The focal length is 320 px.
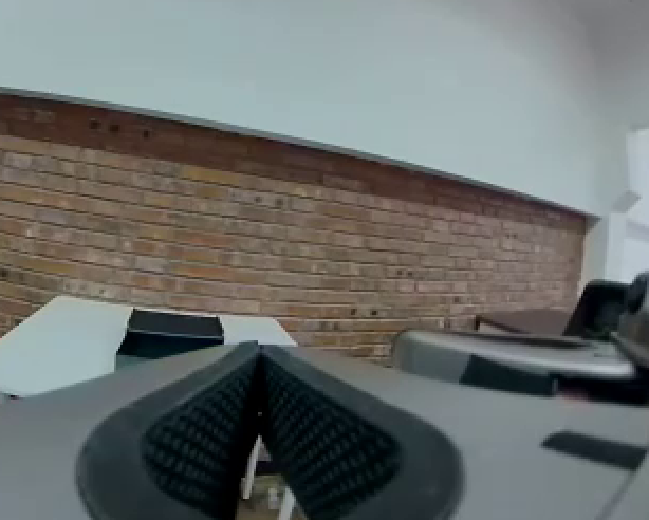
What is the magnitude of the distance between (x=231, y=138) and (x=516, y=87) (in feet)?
5.491

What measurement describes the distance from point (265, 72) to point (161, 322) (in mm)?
873

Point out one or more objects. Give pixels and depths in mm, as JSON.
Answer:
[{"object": "dark box", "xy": [176, 328], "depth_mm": 757}]

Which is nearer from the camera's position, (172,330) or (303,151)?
(172,330)

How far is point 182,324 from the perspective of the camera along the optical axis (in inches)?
31.32

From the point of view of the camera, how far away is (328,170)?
4.176ft

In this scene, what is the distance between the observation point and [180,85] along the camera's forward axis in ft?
2.767

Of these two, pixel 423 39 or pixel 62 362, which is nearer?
pixel 62 362

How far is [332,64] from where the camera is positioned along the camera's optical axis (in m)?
1.074

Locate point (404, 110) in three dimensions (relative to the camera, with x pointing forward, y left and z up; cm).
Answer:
(124.6, -35.6, 60.4)

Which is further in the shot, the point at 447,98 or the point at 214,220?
the point at 447,98

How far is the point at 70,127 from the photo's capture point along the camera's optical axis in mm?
810

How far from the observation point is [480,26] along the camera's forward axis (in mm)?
1454

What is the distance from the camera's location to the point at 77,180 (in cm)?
85.4

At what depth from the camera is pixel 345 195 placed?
1.322 m

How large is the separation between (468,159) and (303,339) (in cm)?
109.7

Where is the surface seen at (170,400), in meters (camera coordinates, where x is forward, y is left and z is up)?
(0.072, 0.036, -0.036)

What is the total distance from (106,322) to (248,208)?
622 millimetres
